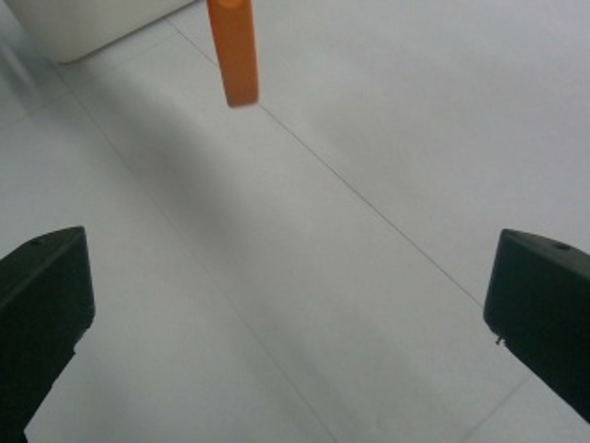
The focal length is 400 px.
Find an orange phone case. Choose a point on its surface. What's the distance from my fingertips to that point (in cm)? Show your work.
Where the fingertips would meet: at (281, 252), depth ≈ 11.2 cm
Orange phone case: at (227, 28), depth ≈ 12.0 cm
Forward = object depth − fingertip depth = 12.0 − 11.2 = 0.8 cm
Right of the fingertips ≈ -1.5 cm
Down from the fingertips ≈ -6.7 cm
Total distance = √(forward² + right² + down²) = √(0.8² + (-1.5)² + (-6.7)²) = 6.9 cm
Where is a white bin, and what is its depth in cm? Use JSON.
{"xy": [72, 26], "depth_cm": 27.3}
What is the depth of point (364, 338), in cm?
18.6
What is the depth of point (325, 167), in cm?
23.3
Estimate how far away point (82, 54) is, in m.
0.29
